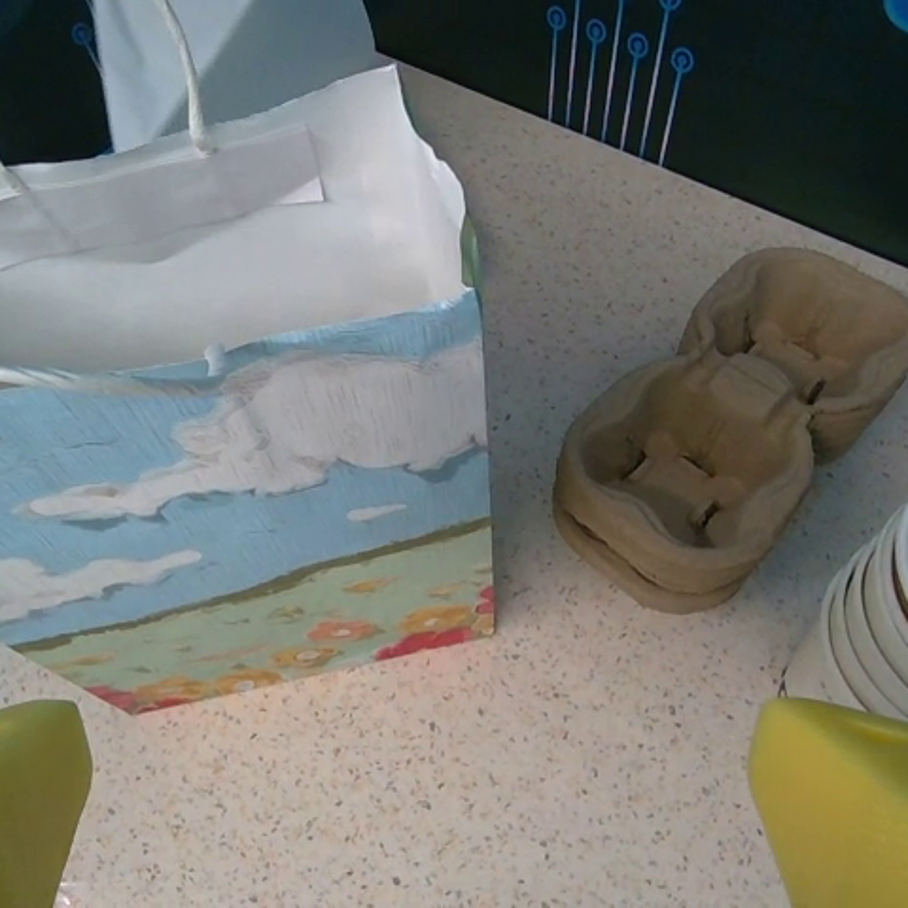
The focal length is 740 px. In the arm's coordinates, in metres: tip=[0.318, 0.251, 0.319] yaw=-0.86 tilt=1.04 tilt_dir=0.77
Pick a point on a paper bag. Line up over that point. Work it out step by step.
Paper bag: pixel (214, 511)
Spot straight below the gripper: (484, 889)
Offset right in the image ≈ -0.078 m
Offset up in the image ≈ 0.098 m
Image right, in the arm's axes = (cos(yaw), sin(yaw)) = (cos(-0.86), sin(-0.86)) = (0.652, -0.758)
Image up, in the arm's axes = (-sin(yaw), cos(yaw)) = (0.758, 0.652)
Move = offset right × image right + offset up × image up = -0.078 × (0.652, -0.758) + 0.098 × (0.758, 0.652) = (0.023, 0.123) m
New position = tip + move = (0.318, 0.251) + (0.023, 0.123) = (0.341, 0.374) m
Distance to move = √(0.023² + 0.123²) = 0.125 m
Lined up before moving (within 0.02 m)? 0.125 ≥ 0.02, so no
